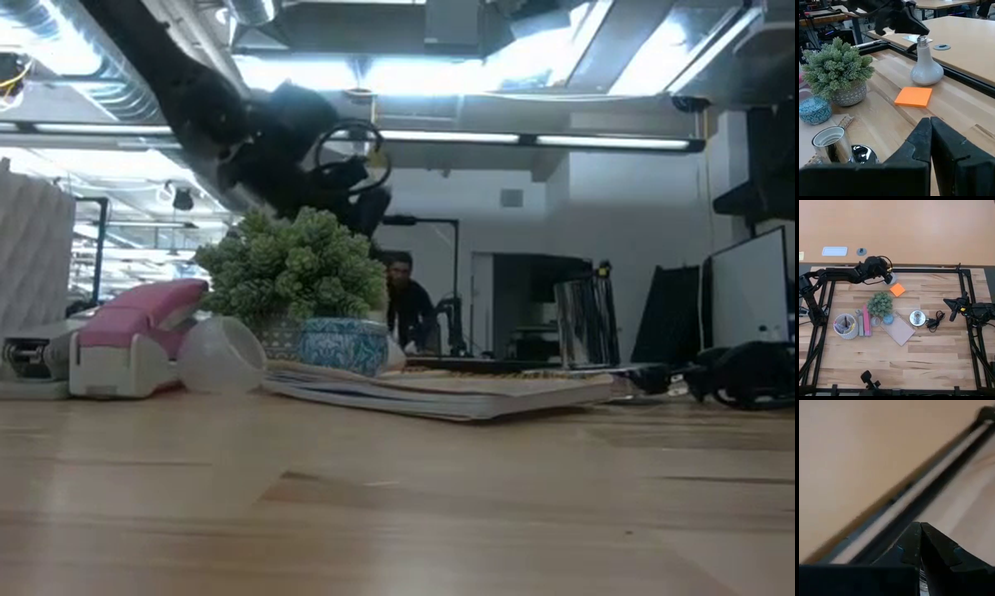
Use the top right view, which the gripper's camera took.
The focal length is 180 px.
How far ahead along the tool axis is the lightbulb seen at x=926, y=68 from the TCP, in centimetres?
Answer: About 35.3 centimetres.
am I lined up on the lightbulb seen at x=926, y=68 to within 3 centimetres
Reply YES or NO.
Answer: NO.
